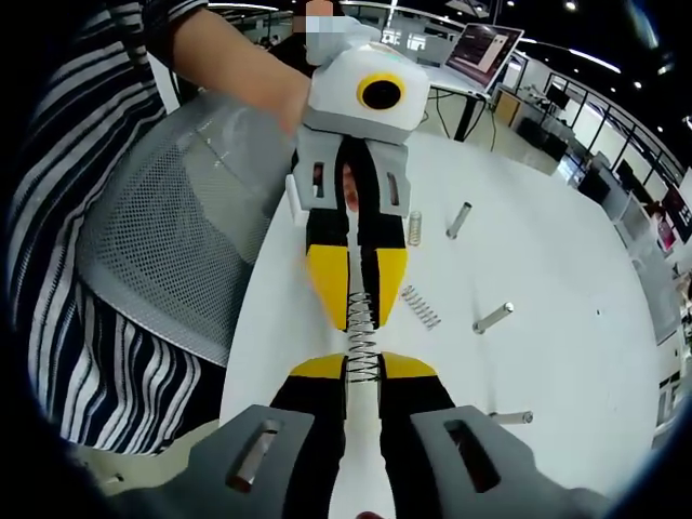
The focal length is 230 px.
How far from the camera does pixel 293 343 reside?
198 mm

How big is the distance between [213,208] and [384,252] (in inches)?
8.61

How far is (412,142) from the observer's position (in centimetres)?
46.4

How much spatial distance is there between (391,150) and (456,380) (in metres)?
0.21

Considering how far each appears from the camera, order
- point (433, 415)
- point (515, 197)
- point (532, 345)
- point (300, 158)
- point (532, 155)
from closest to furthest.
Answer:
1. point (433, 415)
2. point (300, 158)
3. point (532, 345)
4. point (515, 197)
5. point (532, 155)

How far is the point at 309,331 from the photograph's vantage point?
0.678ft

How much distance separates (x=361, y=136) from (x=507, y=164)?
0.57 meters

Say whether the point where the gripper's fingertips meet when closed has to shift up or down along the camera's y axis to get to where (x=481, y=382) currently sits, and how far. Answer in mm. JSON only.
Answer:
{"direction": "down", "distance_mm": 66}

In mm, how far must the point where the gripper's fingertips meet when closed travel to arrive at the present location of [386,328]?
94

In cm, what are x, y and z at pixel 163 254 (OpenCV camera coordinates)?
(-17.1, -0.2, 15.5)

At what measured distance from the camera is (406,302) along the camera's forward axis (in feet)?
0.77

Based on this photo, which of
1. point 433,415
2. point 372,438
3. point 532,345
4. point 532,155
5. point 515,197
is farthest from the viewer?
point 532,155

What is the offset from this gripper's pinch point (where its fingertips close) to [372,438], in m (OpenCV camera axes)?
(0.012, 0.093, 0.025)

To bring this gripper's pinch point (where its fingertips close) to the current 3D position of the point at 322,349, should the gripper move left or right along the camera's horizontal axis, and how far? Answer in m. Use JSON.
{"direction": "left", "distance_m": 0.032}

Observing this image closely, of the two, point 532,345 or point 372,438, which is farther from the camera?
point 532,345

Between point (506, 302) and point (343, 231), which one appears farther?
point (506, 302)

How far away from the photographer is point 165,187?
6.57 inches

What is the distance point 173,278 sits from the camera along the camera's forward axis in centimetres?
16.0

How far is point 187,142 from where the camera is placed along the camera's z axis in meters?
0.19

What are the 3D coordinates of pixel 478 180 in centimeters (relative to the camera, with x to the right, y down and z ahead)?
(25.6, -15.8, 40.4)

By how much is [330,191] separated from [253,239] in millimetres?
200

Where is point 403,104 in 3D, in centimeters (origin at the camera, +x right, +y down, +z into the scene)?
(2.9, -8.9, 11.0)

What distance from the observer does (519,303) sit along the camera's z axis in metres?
0.24

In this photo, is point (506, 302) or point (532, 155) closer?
point (506, 302)

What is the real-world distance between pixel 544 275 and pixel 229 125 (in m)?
0.53

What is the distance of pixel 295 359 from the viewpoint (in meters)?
0.19

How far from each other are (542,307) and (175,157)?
50.0 centimetres
